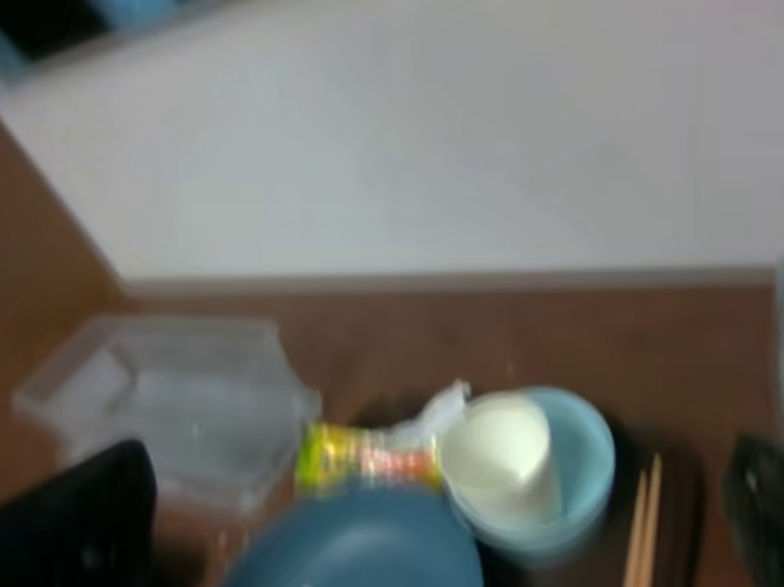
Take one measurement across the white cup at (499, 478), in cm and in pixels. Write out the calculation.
Physical size: about 8.2 cm
Opposite edges: (485, 397), (507, 525)
Apparent size = sqrt((507 - 485)^2 + (525 - 397)^2) = 130 px
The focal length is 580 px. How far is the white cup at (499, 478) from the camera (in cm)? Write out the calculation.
Distance from the camera = focal length * physical size / apparent size = 580 * 8.2 / 130 = 36.6 cm
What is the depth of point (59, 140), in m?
0.872
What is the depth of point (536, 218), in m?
0.627
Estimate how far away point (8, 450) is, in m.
0.703
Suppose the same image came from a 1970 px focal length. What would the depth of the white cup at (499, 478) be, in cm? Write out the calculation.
Distance from the camera = focal length * physical size / apparent size = 1970 * 8.2 / 130 = 124.3 cm
